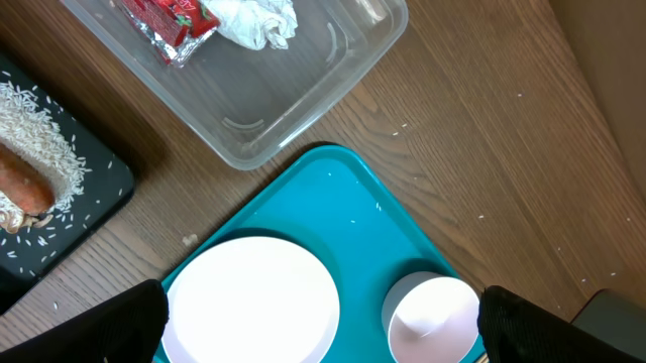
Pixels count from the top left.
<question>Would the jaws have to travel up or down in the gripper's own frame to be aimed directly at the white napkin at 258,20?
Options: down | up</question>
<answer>up</answer>
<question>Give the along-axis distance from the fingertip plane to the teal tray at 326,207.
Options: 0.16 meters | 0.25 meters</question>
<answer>0.25 meters</answer>
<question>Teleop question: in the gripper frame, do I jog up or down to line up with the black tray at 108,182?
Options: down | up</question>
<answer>down</answer>
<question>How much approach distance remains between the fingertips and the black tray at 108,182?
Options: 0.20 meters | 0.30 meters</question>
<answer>0.20 meters</answer>
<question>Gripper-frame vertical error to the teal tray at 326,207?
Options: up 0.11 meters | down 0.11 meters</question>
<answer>down 0.11 meters</answer>
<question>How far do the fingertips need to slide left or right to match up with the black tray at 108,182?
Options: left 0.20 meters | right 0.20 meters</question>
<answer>left 0.20 meters</answer>
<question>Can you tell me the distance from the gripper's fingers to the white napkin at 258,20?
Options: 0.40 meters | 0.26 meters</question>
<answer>0.26 meters</answer>
